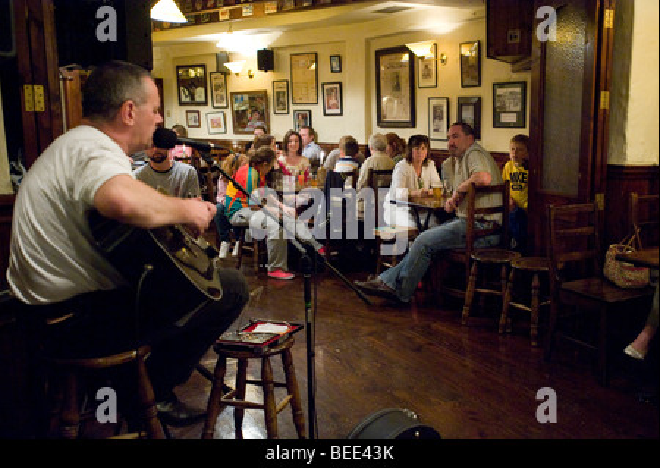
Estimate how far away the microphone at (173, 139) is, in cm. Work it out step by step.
Edge pixels: (157, 126), (223, 149)
Physical span parallel to the image plane ~ 25.9 cm
Span in the image = sqrt((223 - 157)**2 + (149 - 126)**2) = 70 px
Focal length ~ 620 px
Depth = focal length * physical span / span in the image = 620 * 25.9 / 70 = 229.4 cm
